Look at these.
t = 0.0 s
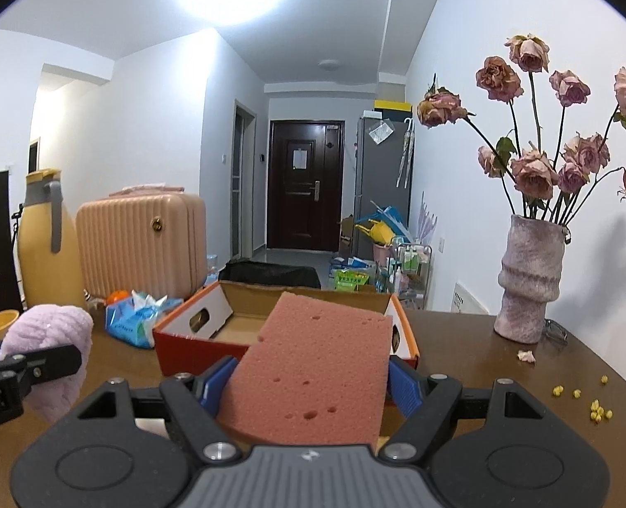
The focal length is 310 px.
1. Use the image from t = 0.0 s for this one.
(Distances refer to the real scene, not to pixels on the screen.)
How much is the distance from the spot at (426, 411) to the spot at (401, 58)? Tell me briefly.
approx 11.9 ft
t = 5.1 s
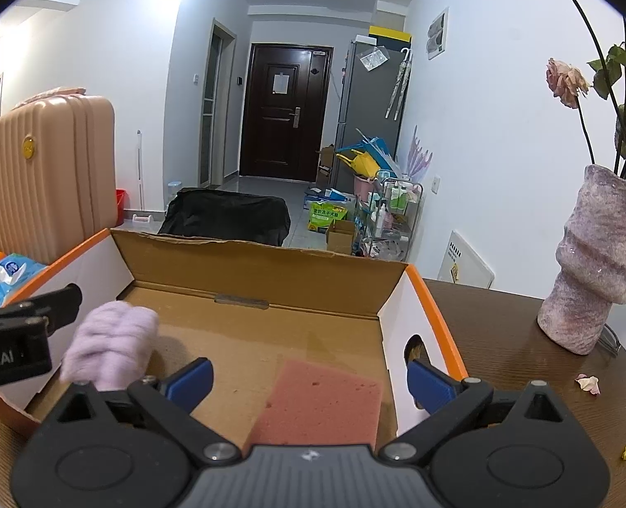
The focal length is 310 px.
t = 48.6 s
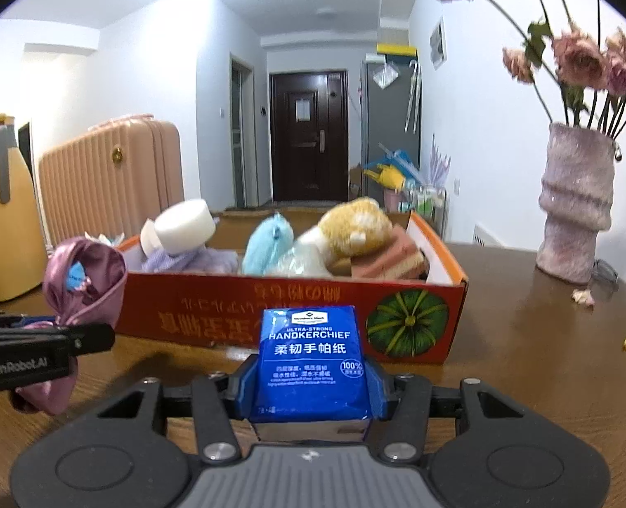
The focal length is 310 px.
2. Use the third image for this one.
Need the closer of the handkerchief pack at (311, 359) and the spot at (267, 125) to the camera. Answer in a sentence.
It's the handkerchief pack at (311, 359).
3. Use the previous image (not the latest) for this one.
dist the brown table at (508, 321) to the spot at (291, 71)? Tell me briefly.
About 15.0 ft.
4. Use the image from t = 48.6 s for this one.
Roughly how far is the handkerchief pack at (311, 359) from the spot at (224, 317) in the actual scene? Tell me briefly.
About 0.4 ft, straight-line.
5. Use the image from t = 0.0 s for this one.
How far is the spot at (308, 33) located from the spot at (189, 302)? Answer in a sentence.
It comes to 10.9 ft.
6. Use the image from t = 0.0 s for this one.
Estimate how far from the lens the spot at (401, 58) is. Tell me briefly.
9.1 ft.
